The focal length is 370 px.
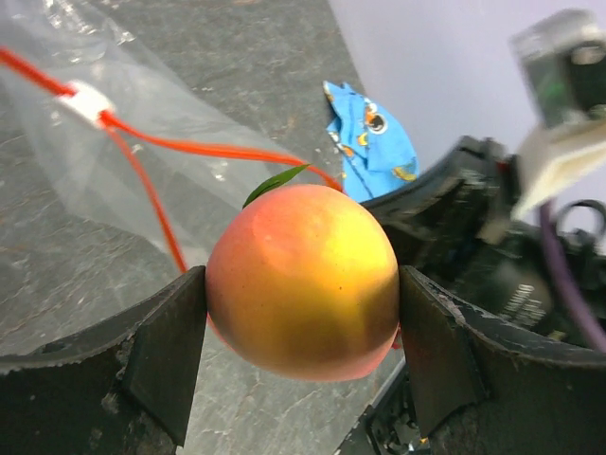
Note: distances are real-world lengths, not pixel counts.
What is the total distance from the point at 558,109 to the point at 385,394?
1.409ft

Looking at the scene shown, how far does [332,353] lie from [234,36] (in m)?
0.448

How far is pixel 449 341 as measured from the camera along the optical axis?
92 millimetres

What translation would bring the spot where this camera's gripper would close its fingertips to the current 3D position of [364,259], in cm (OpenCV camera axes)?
(2.0, -0.9, -3.0)

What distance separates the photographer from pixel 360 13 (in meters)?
0.708

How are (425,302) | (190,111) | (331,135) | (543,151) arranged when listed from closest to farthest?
(425,302) < (543,151) < (190,111) < (331,135)

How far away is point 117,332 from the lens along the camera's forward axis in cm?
8.5

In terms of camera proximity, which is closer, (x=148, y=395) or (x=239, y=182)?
(x=148, y=395)

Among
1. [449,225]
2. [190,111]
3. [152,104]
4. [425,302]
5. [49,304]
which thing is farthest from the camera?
[190,111]

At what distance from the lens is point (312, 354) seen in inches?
4.62

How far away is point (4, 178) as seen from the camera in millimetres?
238

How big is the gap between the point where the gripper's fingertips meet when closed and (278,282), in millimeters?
36

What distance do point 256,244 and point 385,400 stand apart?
42.1 cm

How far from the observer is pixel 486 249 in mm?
144

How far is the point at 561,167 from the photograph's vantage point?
13.2 centimetres

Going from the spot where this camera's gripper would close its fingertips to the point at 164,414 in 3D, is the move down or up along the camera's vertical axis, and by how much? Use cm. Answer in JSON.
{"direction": "down", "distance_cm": 3.0}

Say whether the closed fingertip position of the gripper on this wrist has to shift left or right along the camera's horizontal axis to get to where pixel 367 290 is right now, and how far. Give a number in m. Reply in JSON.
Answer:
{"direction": "right", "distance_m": 0.021}

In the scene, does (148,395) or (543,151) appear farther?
(543,151)

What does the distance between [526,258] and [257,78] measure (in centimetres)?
40.1

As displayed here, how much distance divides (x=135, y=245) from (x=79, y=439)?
247 millimetres

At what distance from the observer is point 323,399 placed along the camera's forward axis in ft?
1.300

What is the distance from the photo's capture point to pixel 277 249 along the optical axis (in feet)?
0.383

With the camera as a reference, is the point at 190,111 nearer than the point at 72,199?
No

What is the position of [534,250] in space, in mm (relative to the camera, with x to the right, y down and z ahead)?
(99, 10, 161)

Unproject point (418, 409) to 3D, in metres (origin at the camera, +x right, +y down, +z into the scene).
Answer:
(0.036, 0.059, 0.120)

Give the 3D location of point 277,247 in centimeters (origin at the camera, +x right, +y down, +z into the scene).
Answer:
(-1.0, 0.7, 11.7)

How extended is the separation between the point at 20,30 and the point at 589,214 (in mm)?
742
